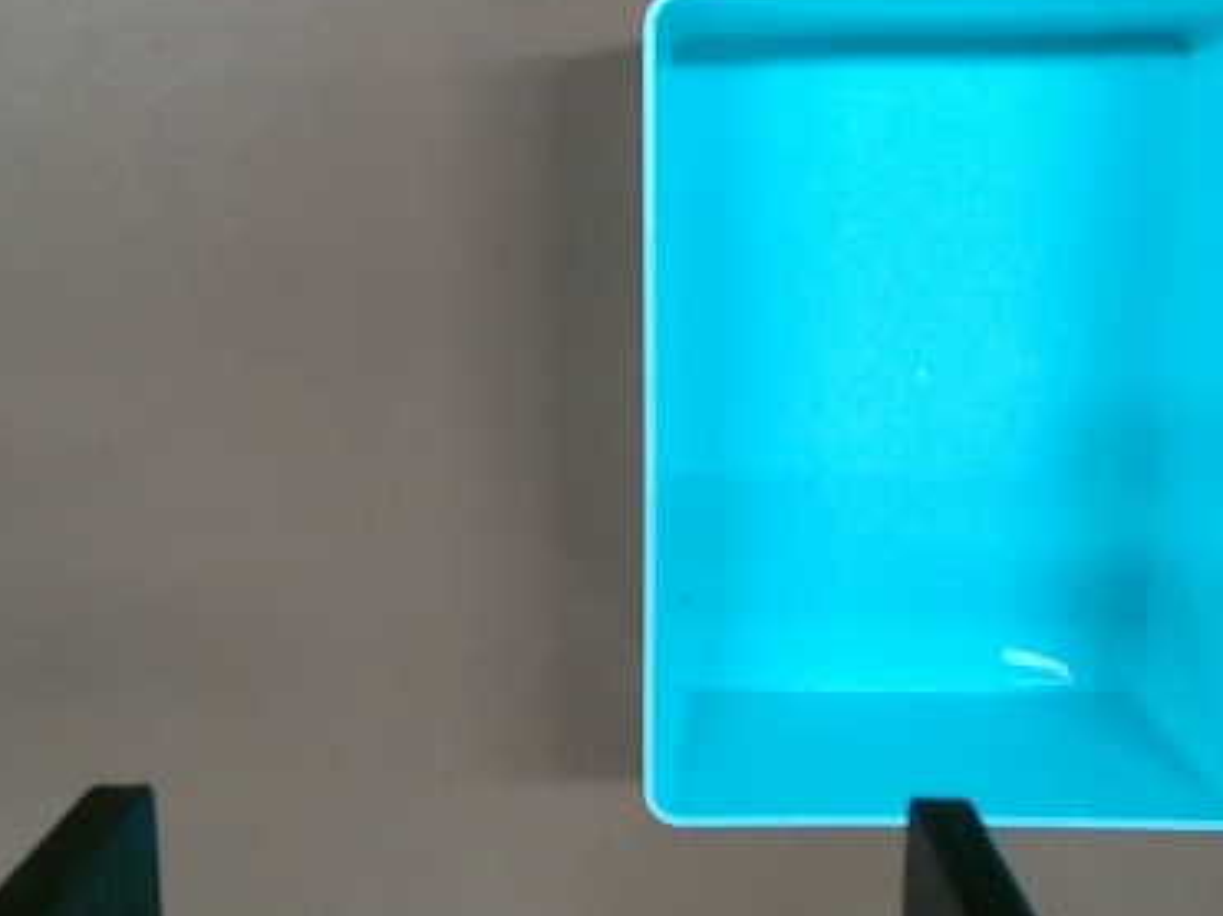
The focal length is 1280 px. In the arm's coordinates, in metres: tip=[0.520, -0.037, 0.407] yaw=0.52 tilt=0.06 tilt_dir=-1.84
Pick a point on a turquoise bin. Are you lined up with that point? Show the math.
Turquoise bin: at (984, 235)
Where the gripper would land: (632, 346)
Error right in the image ≈ 0.151 m
Error up in the image ≈ 0.048 m
Image right, in the arm's axes = (cos(yaw), sin(yaw)) = (cos(0.52), sin(0.52)) = (0.868, 0.497)
Image up, in the arm's axes = (-sin(yaw), cos(yaw)) = (-0.497, 0.868)
Move = error right × image right + error up × image up = 0.151 × (0.868, 0.497) + 0.048 × (-0.497, 0.868) = (0.107, 0.117) m
New position = tip + move = (0.520, -0.037) + (0.107, 0.117) = (0.627, 0.080) m
Length of the move = √(0.107² + 0.117²) = 0.159 m
Lined up (within 0.02 m)? 0.159 ≥ 0.02, so no
